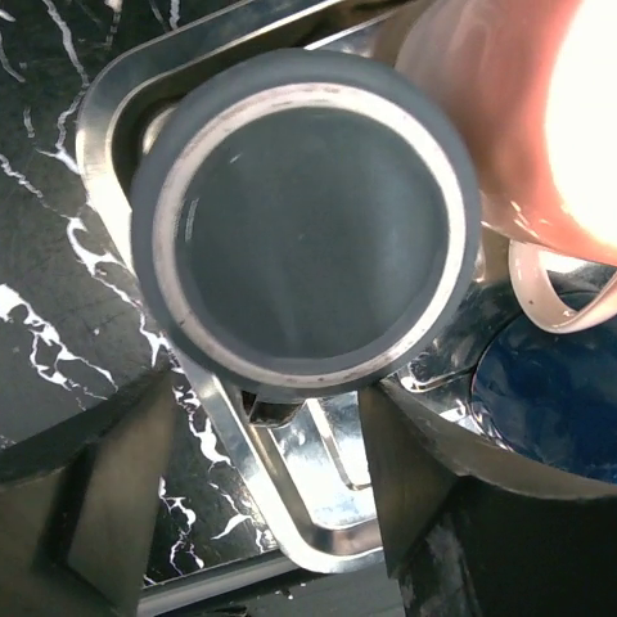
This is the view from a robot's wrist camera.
[request] After rotating the frame by 180°, which direction from the blue mug at pixel (567, 384), left or right, would you look to find the grey mug at pixel (305, 219)?
[reply] right
[request] If the picture were gradually cropped from its left side, which of the pink mug at pixel (543, 116) or the grey mug at pixel (305, 219) would survive longer?
[reply] the pink mug
[request] Which of the pink mug at pixel (543, 116) or the blue mug at pixel (567, 384) sits with a smaller gap to the image's upper border?
[reply] the pink mug
[request] Would a small rightward shift of the gripper, as seen by the wrist camera, take it away from or toward the pink mug at pixel (543, 116)?
[reply] toward
[request] If you moved straight from the lens to each object at the same pace, which trip, to the blue mug at pixel (567, 384) or the pink mug at pixel (543, 116), would be quicker?
[reply] the pink mug
[request] Pushed sideways the long way to the frame's border, which border does the blue mug at pixel (567, 384) hit, right or left?
[reply] left
